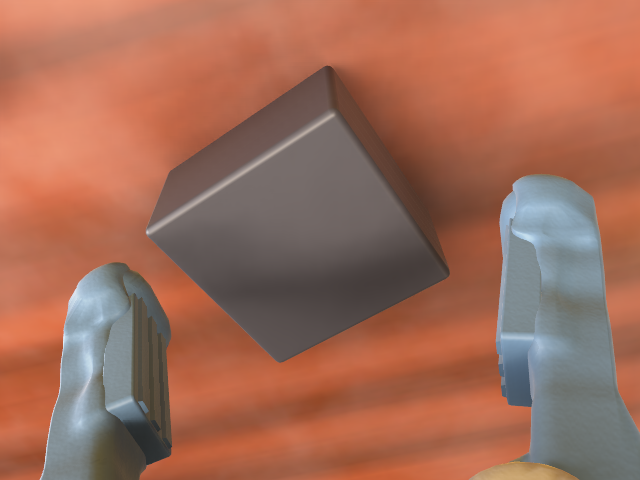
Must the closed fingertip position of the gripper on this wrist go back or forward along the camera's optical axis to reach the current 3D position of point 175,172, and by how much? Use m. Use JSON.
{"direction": "forward", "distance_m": 0.047}

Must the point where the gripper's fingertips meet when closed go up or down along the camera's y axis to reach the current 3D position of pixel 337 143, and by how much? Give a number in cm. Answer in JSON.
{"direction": "up", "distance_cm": 2.7}

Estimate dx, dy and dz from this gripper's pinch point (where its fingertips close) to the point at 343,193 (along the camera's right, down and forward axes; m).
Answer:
(0.005, -0.016, 0.020)

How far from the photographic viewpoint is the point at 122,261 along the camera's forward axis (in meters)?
0.196

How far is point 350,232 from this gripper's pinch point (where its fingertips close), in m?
0.029

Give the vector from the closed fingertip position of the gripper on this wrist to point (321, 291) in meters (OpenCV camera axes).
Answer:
(0.000, 0.010, 0.038)

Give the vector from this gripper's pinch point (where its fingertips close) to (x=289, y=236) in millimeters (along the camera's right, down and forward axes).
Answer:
(-9, -5, 27)

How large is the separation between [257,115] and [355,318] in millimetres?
64

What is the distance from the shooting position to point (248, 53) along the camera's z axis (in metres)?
0.158

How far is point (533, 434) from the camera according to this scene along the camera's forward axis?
7.2 centimetres

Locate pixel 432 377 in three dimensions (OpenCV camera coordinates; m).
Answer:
(0.045, 0.055, 0.232)

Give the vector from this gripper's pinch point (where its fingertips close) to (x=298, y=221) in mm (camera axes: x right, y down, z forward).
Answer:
(-6, -9, 25)

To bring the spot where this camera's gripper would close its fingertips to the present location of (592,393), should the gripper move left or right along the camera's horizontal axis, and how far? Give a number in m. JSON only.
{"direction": "right", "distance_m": 0.034}

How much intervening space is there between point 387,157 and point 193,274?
0.063 m

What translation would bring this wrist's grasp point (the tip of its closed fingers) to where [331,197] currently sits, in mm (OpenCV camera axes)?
(2, -15, 21)

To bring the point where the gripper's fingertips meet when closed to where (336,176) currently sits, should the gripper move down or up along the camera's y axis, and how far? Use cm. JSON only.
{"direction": "up", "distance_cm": 2.0}

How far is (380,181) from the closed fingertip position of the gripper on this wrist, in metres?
0.030

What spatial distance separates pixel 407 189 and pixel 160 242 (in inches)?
2.79

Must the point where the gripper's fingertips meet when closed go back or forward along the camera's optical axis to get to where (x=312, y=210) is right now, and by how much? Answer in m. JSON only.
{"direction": "forward", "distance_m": 0.023}

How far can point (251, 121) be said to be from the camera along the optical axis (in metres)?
0.162
